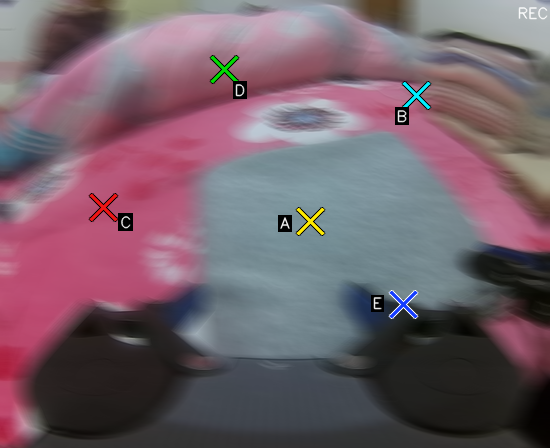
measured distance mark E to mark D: 617 mm
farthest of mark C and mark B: mark B
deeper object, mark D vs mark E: mark D
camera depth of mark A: 190 mm
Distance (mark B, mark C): 833 mm
